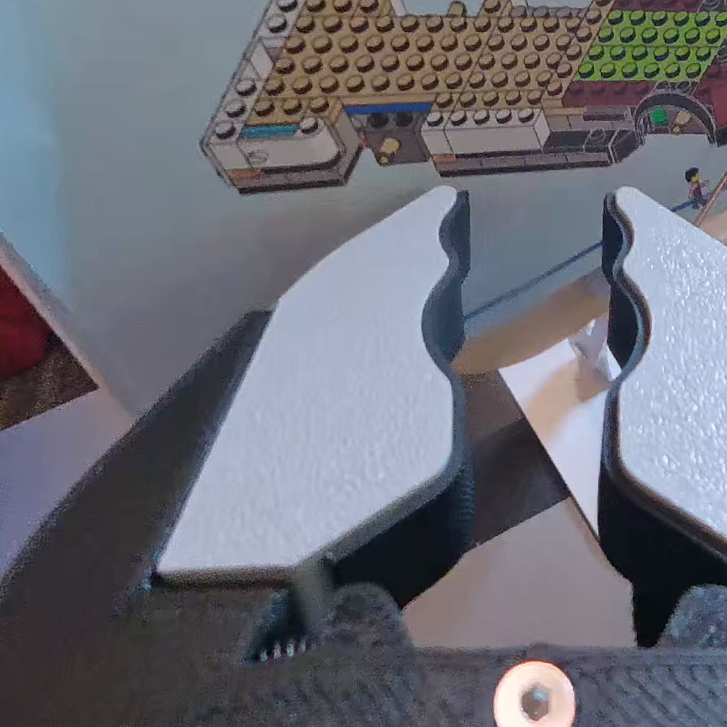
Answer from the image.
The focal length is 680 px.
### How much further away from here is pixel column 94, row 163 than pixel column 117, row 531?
0.044 metres

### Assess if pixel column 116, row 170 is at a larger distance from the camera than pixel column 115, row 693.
yep

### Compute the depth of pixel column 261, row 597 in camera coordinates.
0.070 metres

